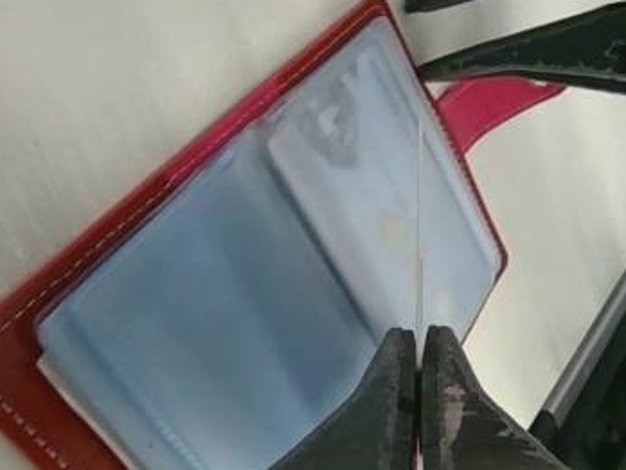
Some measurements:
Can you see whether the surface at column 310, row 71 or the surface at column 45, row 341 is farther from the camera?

The surface at column 310, row 71.

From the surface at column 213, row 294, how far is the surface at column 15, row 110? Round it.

5 centimeters.

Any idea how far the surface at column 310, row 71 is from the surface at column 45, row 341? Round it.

10 centimeters.

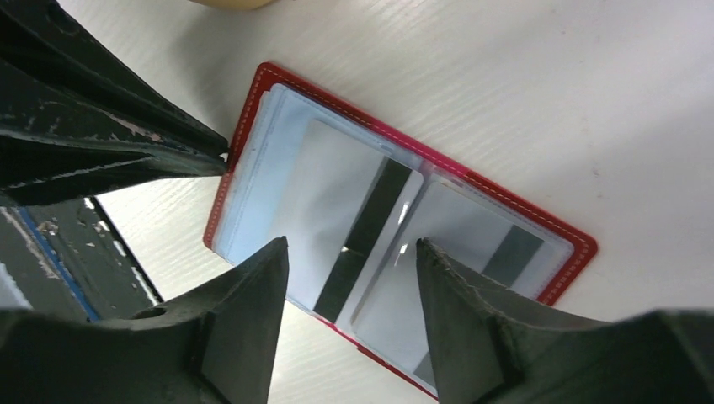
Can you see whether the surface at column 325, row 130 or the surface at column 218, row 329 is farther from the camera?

The surface at column 325, row 130.

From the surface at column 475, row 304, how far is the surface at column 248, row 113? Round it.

14 centimeters.

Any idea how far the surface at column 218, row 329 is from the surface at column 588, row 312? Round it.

15 centimeters.

